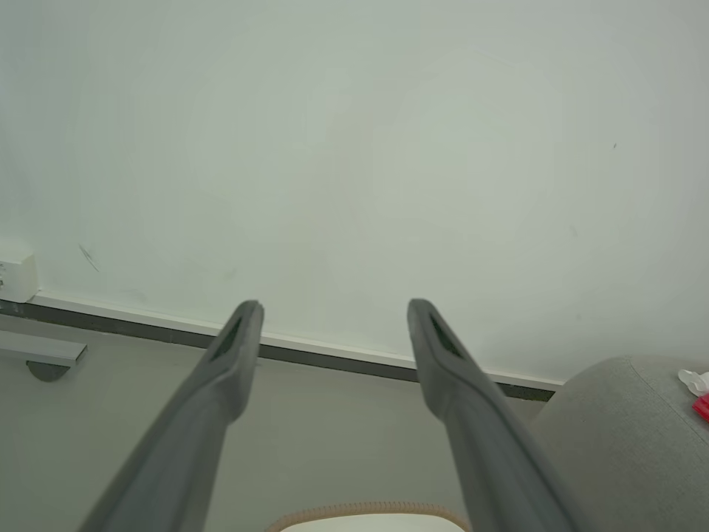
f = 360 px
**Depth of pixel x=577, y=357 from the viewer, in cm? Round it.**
89 cm.

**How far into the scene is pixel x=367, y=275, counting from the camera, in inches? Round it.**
28 in.

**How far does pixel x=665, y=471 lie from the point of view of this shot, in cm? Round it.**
45 cm.

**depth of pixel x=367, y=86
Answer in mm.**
565 mm.

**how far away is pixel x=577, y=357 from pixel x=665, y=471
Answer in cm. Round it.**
47 cm.

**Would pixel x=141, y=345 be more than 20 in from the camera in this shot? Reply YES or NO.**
YES.

